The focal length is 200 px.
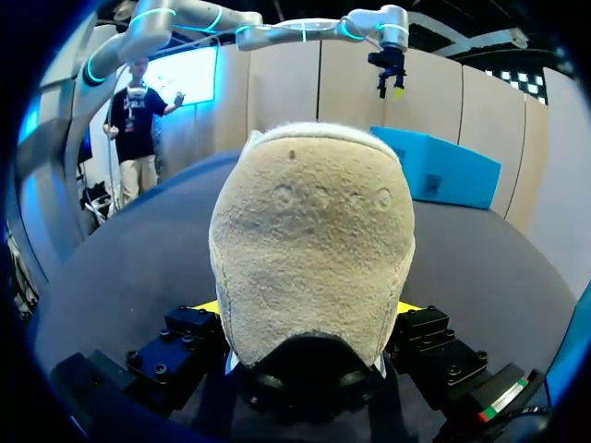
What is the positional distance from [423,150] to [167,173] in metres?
2.650

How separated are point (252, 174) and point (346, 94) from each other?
1.784 m

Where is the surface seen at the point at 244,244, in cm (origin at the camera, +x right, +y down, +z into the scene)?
(-1.9, 0.5, 5.7)

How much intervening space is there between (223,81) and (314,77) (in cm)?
97.5

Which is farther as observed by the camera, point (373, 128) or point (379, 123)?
point (379, 123)

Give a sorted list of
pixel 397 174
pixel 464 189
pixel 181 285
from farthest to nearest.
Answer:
pixel 464 189
pixel 181 285
pixel 397 174

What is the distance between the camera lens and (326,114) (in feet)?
4.847

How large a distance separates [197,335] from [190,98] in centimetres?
221.2

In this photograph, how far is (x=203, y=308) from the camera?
0.082m

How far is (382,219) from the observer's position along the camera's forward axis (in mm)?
56

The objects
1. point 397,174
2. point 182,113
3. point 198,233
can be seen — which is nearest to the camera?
point 397,174

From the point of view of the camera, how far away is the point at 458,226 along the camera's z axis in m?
0.275

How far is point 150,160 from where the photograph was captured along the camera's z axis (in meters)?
1.088

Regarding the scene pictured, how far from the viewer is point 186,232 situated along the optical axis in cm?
22.5

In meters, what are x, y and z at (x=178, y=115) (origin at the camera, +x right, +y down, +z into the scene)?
(-1.438, -1.241, 1.546)

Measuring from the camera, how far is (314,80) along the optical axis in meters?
1.303

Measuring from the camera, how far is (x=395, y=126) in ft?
5.087

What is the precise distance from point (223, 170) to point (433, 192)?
0.545 meters

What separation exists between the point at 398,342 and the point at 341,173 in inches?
2.98

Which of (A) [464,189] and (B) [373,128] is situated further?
(B) [373,128]

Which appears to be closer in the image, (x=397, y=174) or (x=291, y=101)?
(x=397, y=174)

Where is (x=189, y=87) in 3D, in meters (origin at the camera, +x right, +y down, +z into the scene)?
(-1.197, -1.420, 1.310)

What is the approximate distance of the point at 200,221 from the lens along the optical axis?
0.250 metres
